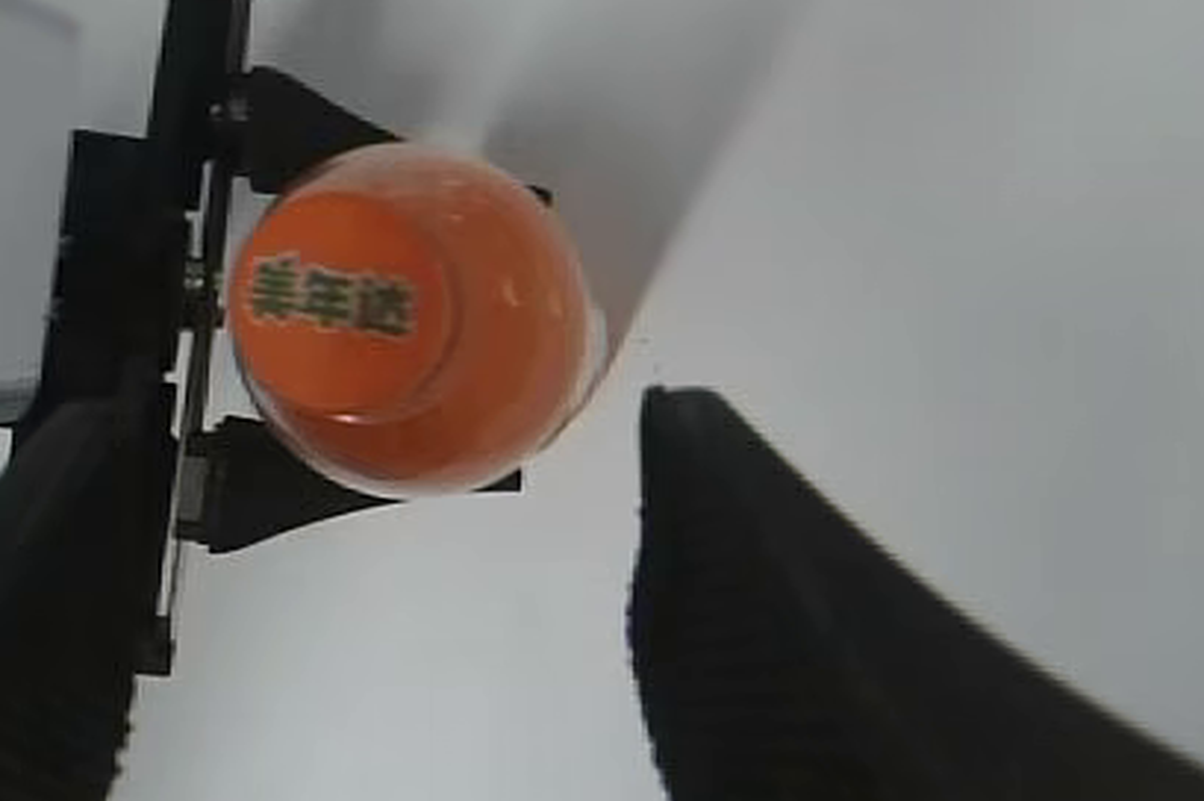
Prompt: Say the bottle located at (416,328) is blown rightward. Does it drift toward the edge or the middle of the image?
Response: the middle

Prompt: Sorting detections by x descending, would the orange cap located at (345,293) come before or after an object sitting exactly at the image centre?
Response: after

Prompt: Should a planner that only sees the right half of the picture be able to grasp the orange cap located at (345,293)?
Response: no

